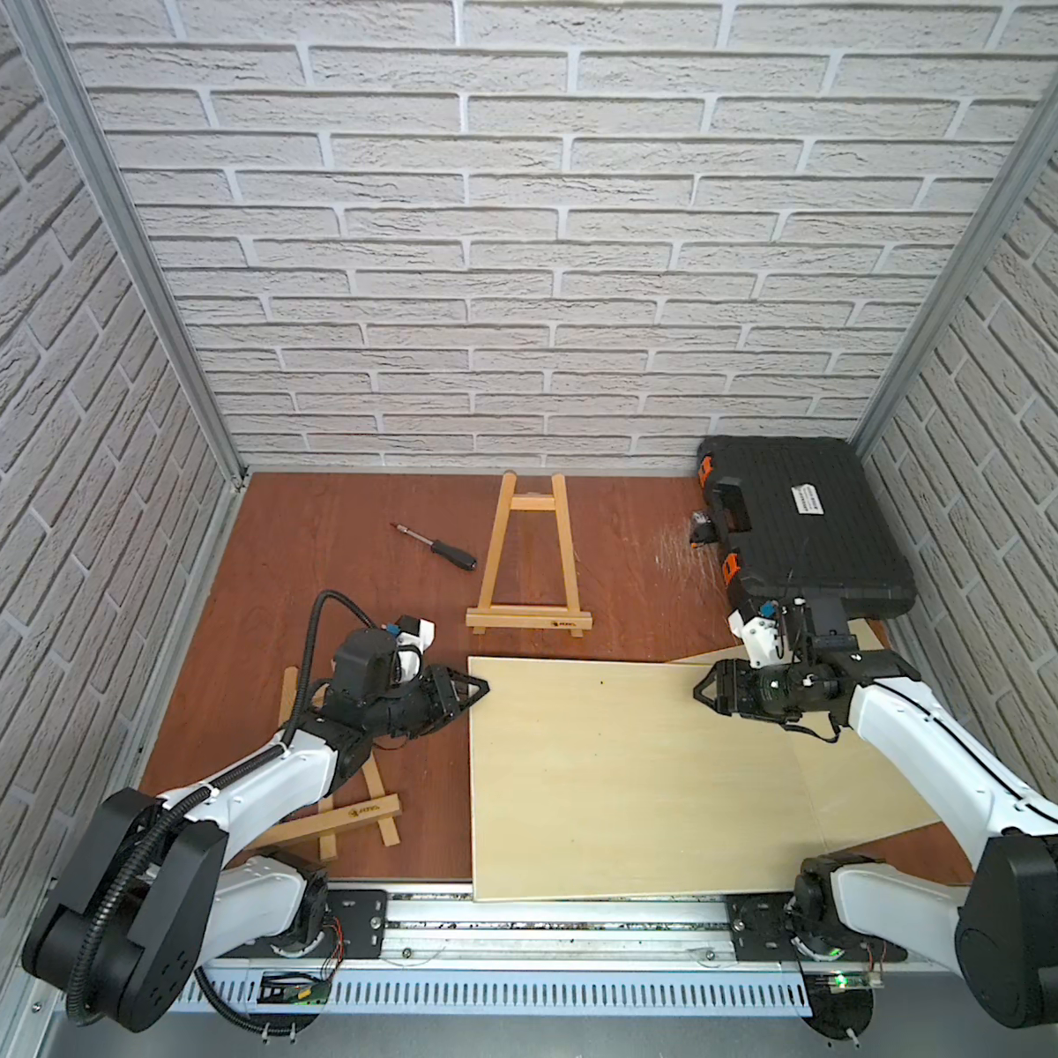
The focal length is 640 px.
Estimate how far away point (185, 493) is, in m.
1.10
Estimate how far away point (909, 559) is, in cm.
103.9
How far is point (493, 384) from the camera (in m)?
1.12
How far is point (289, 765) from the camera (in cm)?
57.4
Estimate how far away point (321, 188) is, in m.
0.87
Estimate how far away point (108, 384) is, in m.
0.88
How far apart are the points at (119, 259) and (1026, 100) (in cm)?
119.5
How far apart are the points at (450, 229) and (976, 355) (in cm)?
78.1
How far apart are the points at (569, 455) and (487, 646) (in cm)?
44.0
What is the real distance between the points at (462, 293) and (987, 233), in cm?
74.0
